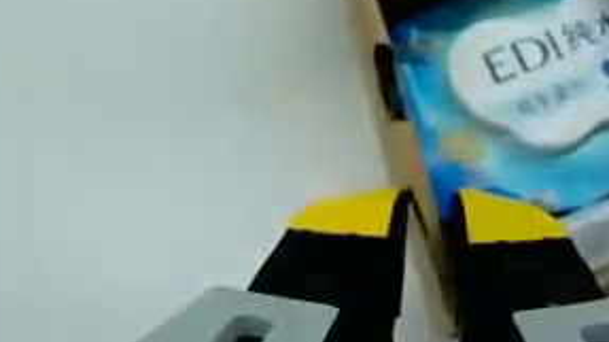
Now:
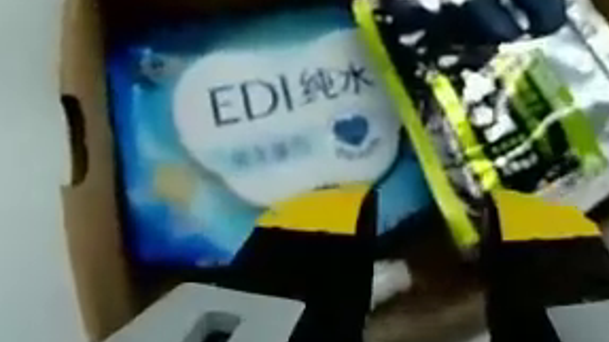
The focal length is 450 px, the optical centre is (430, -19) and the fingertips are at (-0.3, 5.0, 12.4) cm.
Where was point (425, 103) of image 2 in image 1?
out of view
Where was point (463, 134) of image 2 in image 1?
out of view
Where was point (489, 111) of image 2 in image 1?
out of view
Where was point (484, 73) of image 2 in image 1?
out of view
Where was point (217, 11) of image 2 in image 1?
out of view
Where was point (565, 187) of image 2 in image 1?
out of view
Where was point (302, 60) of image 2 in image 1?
[559, 16]
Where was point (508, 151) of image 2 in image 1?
out of view
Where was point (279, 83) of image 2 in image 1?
[545, 38]
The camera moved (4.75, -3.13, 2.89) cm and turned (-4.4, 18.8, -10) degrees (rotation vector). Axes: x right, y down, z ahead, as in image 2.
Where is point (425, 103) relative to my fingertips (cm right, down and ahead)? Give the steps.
In image 1: out of view, so can't triangulate
Depth by eye ≈ 18.7 cm
Right of the camera = (x - centre x) × depth / focal length = (425 - 430) × 18.7 / 450 = -0.2 cm
Down from the camera = (y - centre y) × depth / focal length = (103 - (-19)) × 18.7 / 450 = 5.1 cm
From the fingertips = (right, down, depth) - fingertips = (-0.2, 5.1, 18.7) - (-0.3, 5.0, 12.4) = (0.1, 0.1, 6.3) cm
Between the fingers? no
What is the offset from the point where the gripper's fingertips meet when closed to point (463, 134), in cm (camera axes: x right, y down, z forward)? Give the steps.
In image 1: out of view, so can't triangulate
Depth by eye ≈ 18.4 cm
Right of the camera ≈ 1.4 cm
Down from the camera ≈ 6.6 cm
From the fingertips = (right, down, depth) - fingertips = (1.4, 6.6, 18.4) - (-0.3, 5.0, 12.4) = (1.7, 1.6, 6.0) cm
Between the fingers? no
